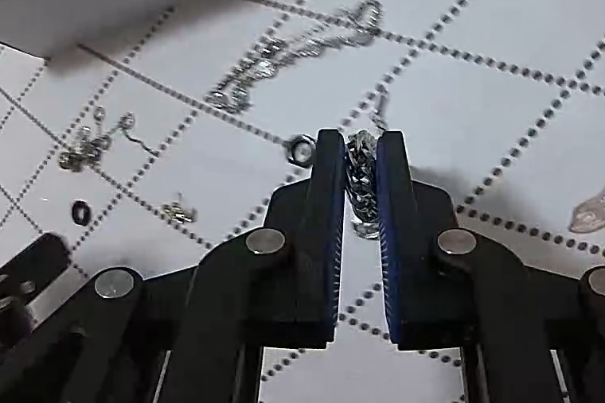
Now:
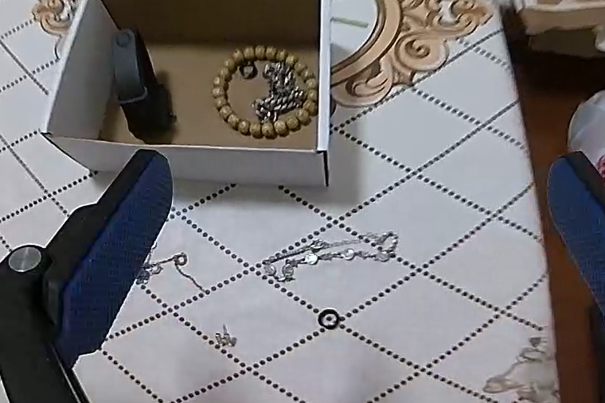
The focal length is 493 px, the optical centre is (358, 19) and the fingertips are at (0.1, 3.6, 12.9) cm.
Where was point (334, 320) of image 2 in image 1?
[310, 152]
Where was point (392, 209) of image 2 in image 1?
out of view
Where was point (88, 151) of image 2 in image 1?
[12, 20]
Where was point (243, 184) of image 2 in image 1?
[180, 2]
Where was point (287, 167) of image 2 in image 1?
out of view
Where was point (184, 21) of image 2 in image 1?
out of view
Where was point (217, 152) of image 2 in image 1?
out of view
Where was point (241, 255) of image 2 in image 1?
[186, 92]
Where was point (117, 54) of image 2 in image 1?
out of view
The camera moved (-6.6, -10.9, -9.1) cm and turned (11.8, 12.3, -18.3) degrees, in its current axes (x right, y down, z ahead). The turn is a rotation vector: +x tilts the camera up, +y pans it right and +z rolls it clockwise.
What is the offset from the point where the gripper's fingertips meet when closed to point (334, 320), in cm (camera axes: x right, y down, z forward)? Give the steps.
Same point in image 1: (310, 152)
Lens distortion: large, but it mostly cancels out here
Corrected for the turn = (310, 152) rotated by (-11.8, -12.3, 18.3) degrees = (128, 235)
Disparity in x = 128 - 334 = -206 px
Pixels from centre = 128 - 358 = -230 px
Depth = (focal length × move right - pixels from centre × move ahead) / disparity = (493 × (-6.6) - (-230) × (-9.1)) / (-206) = (-3253.8 - 2093) / (-206) = -5346.8 / (-206) = 26.0 cm
Right of the camera ≈ -1.4 cm
Down from the camera ≈ 18.4 cm
From the fingertips = (right, down, depth) - fingertips = (-1.4, 18.4, 26.0) - (0.1, 3.6, 12.9) = (-1.5, 14.8, 13.1) cm
If I closed now, would that point be between the fingertips? no
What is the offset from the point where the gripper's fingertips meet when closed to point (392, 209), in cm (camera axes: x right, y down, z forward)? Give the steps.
Same point in image 1: out of view, so can't triangulate
Depth by eye ≈ 30.8 cm
Right of the camera ≈ 2.3 cm
Down from the camera ≈ 12.5 cm
From the fingertips = (right, down, depth) - fingertips = (2.3, 12.5, 30.8) - (0.1, 3.6, 12.9) = (2.2, 8.9, 17.9) cm
If I closed now, would that point be between the fingertips? no
